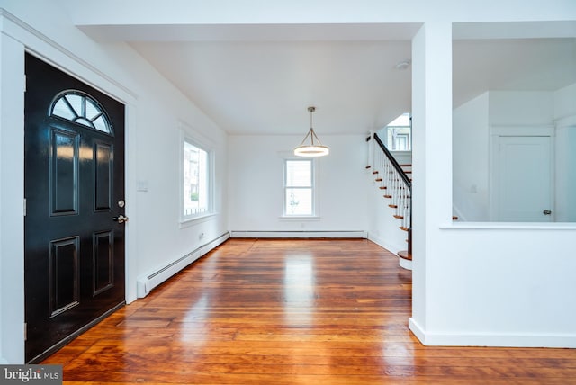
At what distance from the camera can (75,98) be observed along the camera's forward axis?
1936 mm

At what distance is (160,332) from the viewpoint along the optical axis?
6.67 feet

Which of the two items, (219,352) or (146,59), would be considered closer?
(219,352)

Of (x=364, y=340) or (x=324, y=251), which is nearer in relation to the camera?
(x=364, y=340)

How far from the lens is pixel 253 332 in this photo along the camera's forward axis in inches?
79.7

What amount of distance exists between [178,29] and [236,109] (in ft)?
8.06

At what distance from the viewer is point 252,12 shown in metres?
1.89

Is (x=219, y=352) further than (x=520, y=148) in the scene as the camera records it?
No

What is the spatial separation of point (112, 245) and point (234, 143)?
176 inches

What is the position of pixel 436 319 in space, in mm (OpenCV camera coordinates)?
(1101, 942, 1875)

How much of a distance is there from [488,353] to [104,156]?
3.36 meters

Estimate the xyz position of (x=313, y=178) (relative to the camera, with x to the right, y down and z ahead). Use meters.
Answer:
(0.65, -0.35, 6.42)

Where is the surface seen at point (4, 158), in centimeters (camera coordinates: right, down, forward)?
(-161, -19, 144)

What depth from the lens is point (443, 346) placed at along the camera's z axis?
6.04ft

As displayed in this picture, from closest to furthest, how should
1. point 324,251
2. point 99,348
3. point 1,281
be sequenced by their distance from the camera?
point 1,281, point 99,348, point 324,251

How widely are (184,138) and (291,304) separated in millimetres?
2910

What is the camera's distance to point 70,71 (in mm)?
1876

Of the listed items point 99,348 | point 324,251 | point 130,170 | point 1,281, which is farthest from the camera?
point 324,251

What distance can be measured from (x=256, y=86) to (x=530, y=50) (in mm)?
3044

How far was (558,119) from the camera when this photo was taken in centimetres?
364

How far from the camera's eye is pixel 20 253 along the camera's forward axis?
4.94 feet

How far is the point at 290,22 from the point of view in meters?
1.88

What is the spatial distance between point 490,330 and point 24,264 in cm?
315
